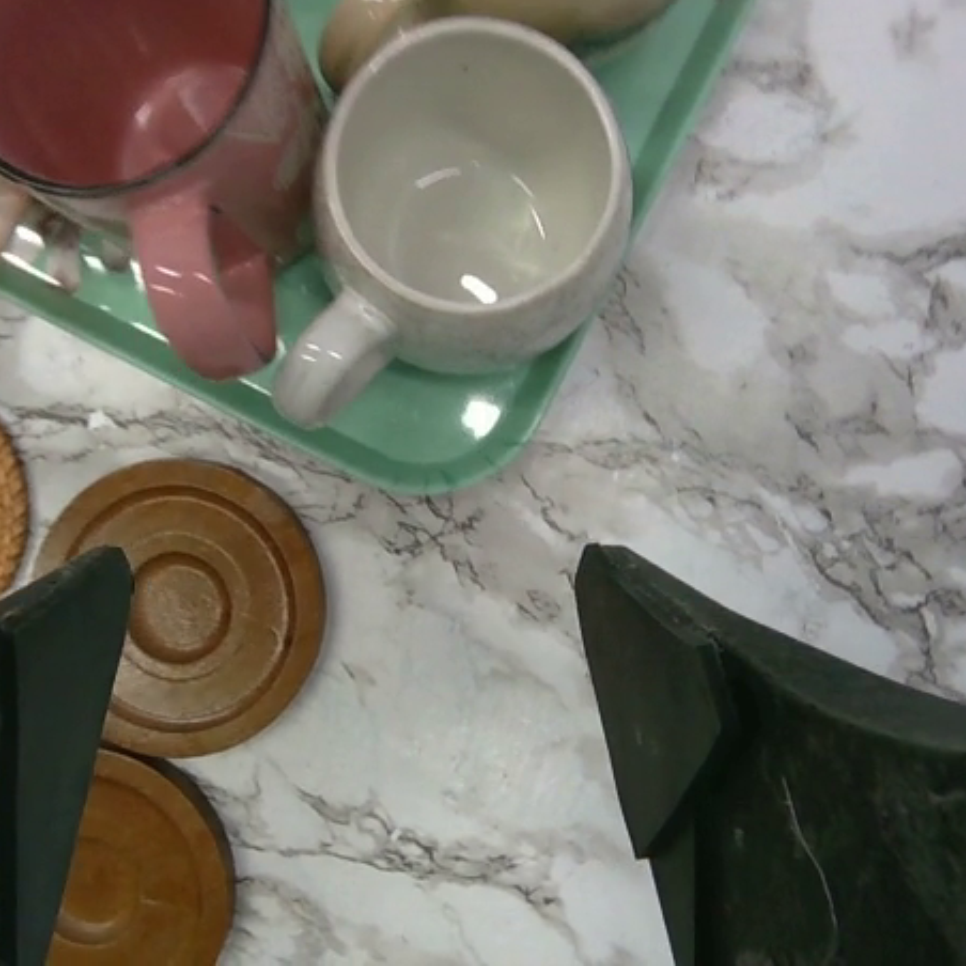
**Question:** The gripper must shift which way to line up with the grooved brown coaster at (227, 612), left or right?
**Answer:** left

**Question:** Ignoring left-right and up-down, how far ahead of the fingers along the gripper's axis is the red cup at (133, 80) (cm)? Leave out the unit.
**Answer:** 20.1

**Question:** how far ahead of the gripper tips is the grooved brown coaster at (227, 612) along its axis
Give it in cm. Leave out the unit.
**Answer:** 7.2

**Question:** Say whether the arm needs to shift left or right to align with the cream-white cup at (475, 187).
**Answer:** right

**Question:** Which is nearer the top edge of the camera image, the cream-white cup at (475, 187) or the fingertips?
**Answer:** the cream-white cup at (475, 187)

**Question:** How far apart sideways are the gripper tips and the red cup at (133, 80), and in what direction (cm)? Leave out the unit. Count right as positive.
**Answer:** -7.8

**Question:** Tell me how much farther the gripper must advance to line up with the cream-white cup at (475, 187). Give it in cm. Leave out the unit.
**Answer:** 17.8

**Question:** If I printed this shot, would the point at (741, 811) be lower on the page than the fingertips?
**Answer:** yes

